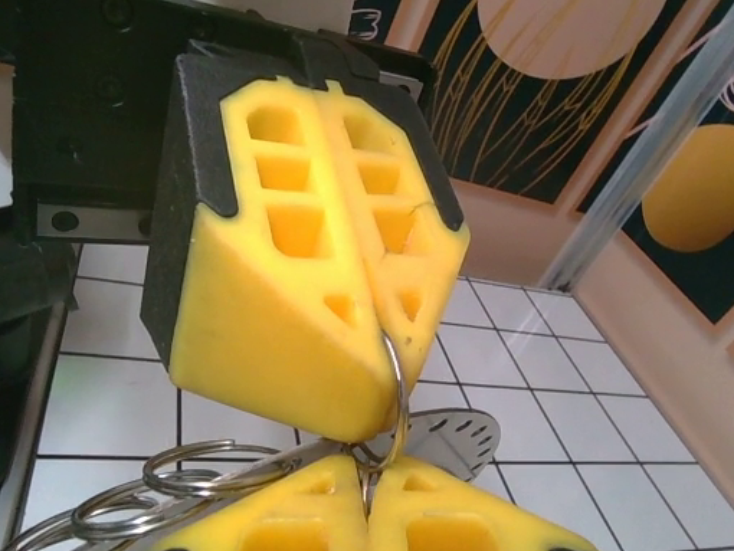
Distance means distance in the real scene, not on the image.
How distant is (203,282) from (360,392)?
0.03 metres

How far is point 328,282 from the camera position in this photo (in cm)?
8.4

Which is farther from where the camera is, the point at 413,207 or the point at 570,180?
the point at 570,180

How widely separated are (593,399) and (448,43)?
466 millimetres

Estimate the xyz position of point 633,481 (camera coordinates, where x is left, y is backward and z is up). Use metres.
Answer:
(-0.287, -0.611, -0.221)

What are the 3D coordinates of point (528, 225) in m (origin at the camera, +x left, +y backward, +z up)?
(-0.251, -0.886, 0.078)

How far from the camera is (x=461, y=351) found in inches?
26.67

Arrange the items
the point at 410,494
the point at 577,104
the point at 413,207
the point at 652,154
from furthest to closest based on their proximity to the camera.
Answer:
the point at 652,154, the point at 577,104, the point at 413,207, the point at 410,494

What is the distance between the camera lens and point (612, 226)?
2.939 feet

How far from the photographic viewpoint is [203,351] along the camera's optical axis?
0.09 metres

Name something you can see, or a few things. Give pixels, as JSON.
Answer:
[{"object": "thin steel keyring", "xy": [405, 396]}, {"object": "flat silver key", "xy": [458, 442]}]

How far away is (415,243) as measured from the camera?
10.2cm

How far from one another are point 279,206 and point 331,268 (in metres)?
0.01

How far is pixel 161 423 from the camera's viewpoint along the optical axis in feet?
1.48

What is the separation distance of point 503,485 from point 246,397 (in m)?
0.50

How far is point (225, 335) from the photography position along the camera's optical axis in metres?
0.09

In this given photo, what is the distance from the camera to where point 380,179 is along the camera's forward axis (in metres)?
0.11

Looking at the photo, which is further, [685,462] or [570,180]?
[570,180]
